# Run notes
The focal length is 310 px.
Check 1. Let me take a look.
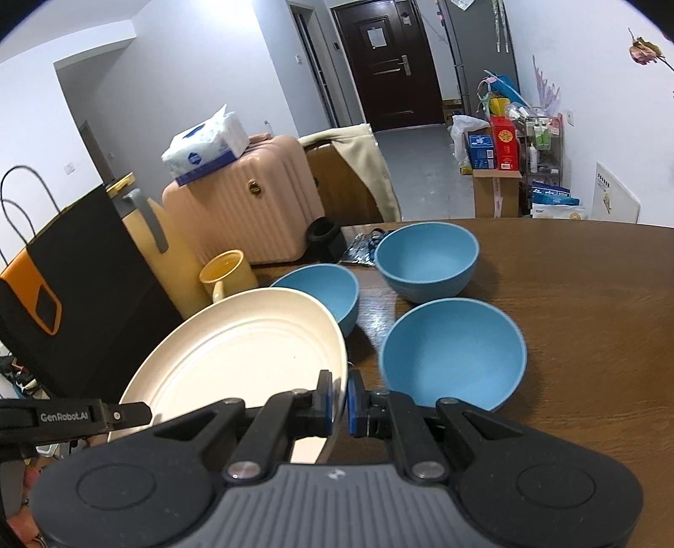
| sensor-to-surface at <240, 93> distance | 219.6 cm. |
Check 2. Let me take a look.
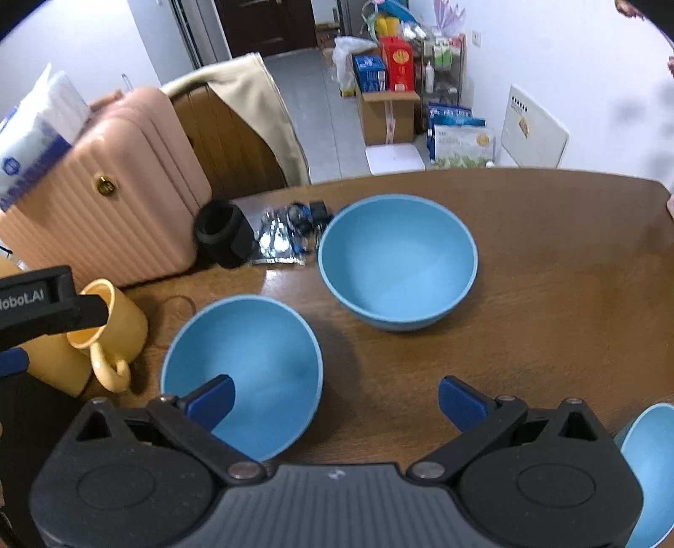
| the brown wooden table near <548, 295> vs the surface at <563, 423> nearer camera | The surface at <563, 423>. |
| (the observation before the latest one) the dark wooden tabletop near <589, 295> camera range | 35.5 cm. |
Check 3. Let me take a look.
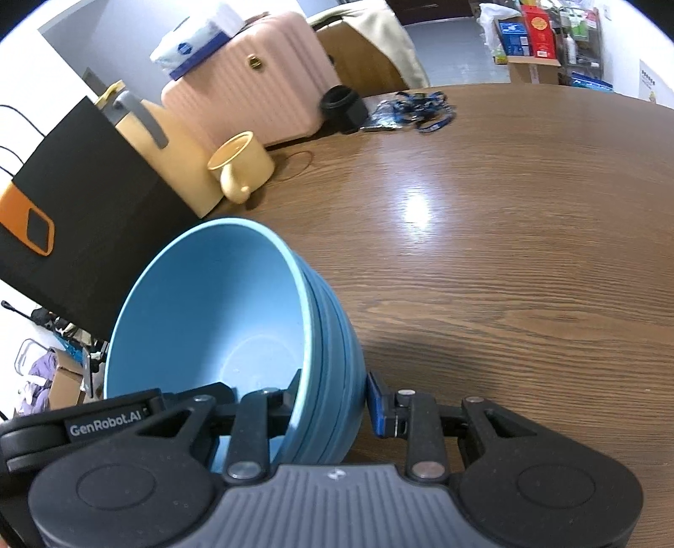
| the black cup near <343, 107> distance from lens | 41.8 cm. |
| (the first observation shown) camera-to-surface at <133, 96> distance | 230.6 cm. |
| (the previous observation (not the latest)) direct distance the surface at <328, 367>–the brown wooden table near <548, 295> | 27.0 cm. |
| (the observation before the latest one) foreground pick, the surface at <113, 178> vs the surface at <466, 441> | The surface at <466, 441>. |
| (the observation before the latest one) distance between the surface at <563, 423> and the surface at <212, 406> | 11.5 cm. |
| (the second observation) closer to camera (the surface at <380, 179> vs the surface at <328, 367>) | The surface at <328, 367>. |
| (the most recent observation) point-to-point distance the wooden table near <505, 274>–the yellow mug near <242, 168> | 41.0 cm. |
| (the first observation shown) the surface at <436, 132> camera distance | 351.2 cm. |
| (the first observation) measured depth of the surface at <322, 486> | 5.1 cm. |
